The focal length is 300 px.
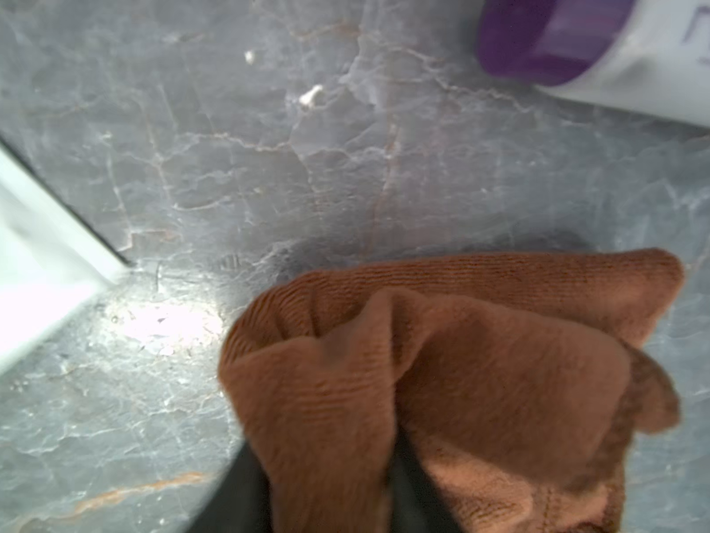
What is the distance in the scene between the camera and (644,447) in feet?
0.557

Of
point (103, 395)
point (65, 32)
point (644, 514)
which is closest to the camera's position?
point (65, 32)

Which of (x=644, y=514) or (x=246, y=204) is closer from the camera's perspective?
(x=246, y=204)

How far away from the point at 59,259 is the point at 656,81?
17.7 cm

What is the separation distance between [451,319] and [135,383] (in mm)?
112

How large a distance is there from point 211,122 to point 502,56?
82 mm

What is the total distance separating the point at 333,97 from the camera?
3.60 inches

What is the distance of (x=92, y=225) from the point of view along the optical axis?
0.281 ft

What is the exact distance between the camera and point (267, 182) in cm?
9.4

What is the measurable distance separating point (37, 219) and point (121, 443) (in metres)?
0.083

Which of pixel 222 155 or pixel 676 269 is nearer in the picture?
pixel 222 155

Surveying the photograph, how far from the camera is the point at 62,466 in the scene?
106 millimetres

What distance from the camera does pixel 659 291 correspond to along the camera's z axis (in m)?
0.111

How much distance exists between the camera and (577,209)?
0.121 metres

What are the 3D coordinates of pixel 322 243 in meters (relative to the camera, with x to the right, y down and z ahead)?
(-0.012, -0.008, 0.103)

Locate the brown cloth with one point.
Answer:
(458, 369)

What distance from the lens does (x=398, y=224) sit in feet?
0.353

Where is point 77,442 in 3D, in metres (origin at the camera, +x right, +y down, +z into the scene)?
(-0.107, 0.063, 0.104)
